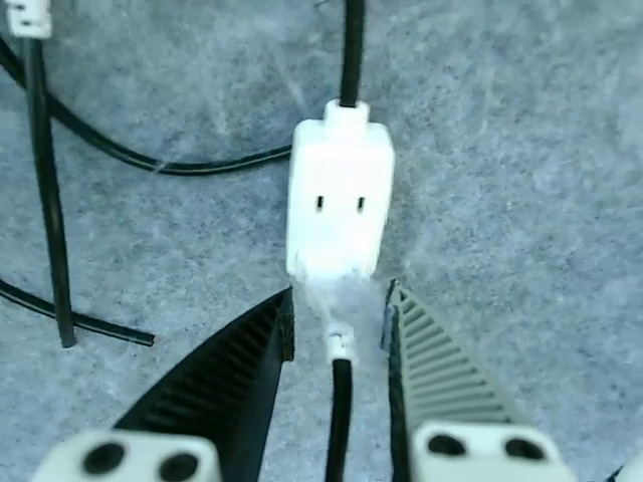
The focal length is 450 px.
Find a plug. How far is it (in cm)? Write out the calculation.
Location: (343, 161)
Edges: (333, 275), (347, 107)
Apparent size = √((347 - 333)² + (275 - 107)²) = 169 px
True size ≈ 5.1 cm
Depth = focal length × true size / apparent size = 450 × 5.1 / 169 = 13.6 cm
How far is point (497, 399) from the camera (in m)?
0.087
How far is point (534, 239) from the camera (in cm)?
16.3
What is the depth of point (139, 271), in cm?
17.0
